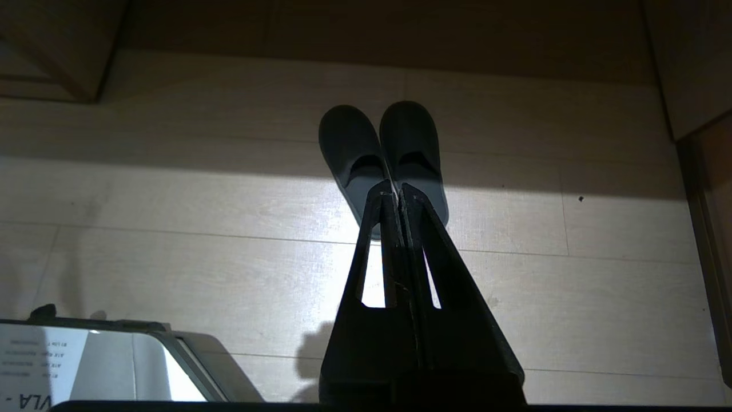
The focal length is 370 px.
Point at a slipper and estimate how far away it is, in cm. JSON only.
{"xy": [408, 132], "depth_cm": 67.8}
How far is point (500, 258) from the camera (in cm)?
67.2
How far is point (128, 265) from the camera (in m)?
0.64
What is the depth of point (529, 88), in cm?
78.2
